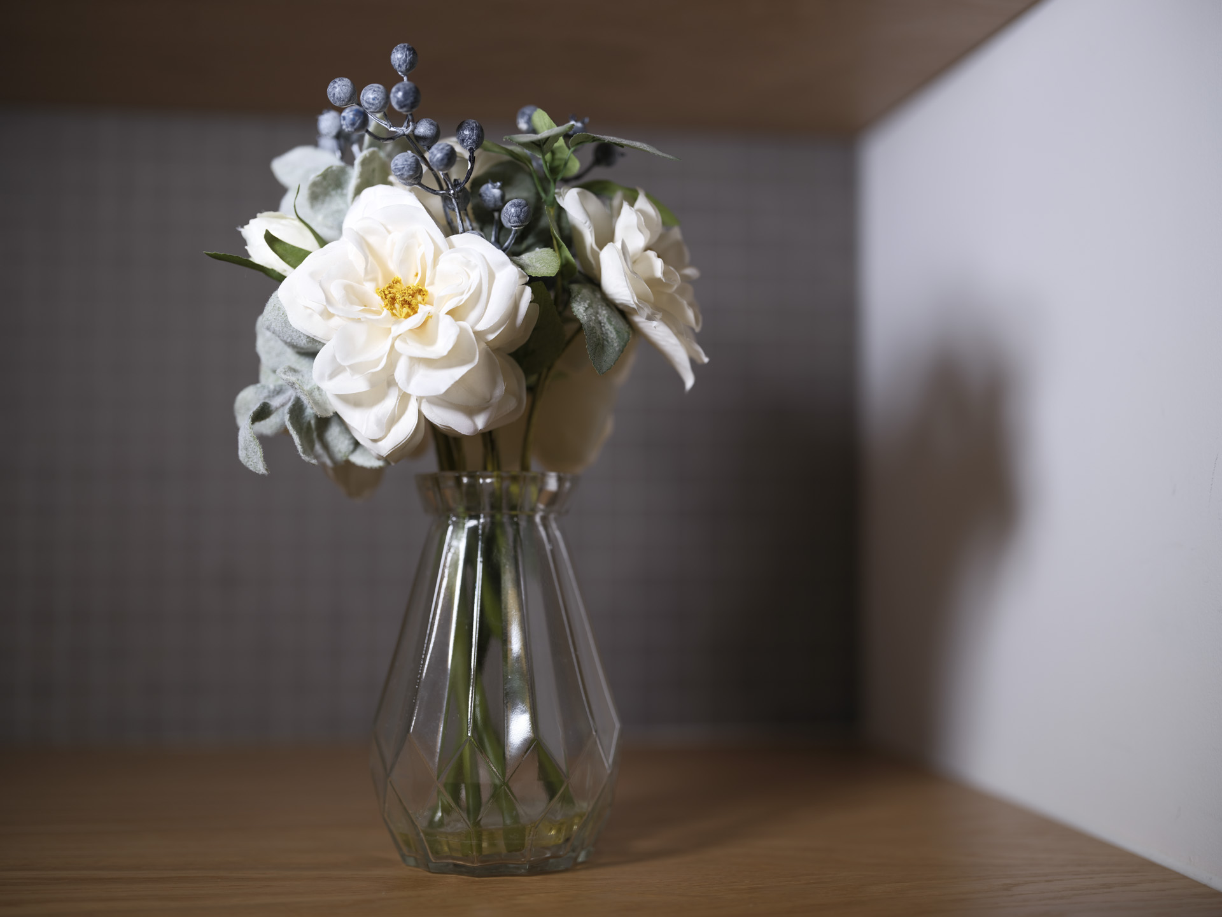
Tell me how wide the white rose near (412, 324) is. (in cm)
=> 8.3cm
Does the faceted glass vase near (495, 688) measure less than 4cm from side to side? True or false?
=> false
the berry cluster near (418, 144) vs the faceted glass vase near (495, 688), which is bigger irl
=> the faceted glass vase
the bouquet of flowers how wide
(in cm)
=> 15.1cm
